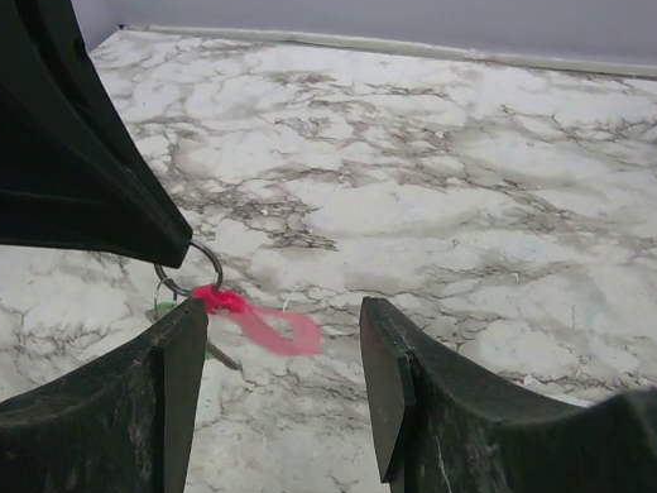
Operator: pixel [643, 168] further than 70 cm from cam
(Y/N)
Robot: N
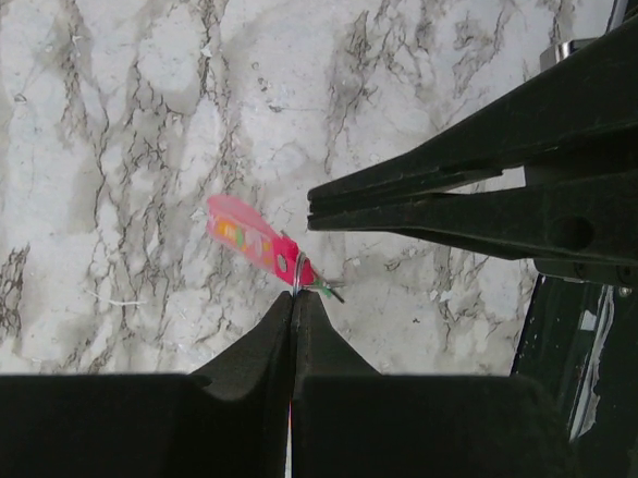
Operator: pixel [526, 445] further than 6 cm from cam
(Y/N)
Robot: N
